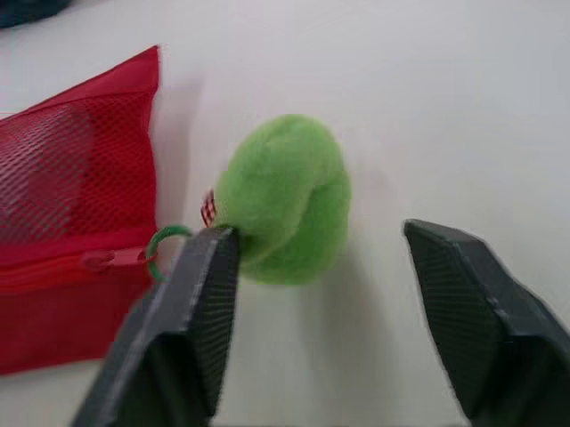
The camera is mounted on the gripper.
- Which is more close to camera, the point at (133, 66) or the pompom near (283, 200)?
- The pompom near (283, 200) is the nearer one.
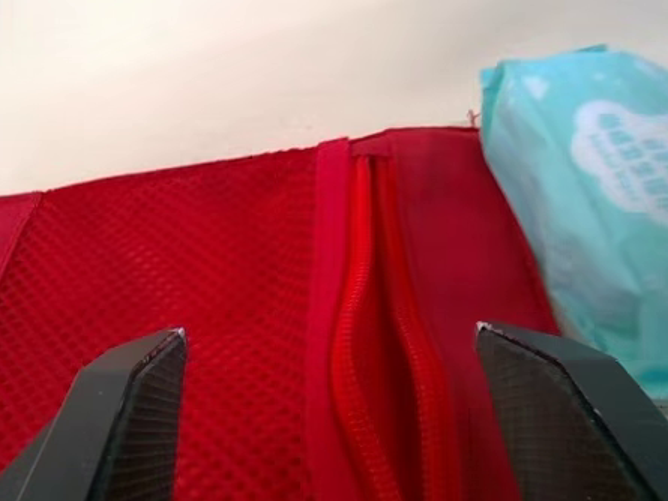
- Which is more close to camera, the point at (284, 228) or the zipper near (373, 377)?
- The zipper near (373, 377) is the nearer one.
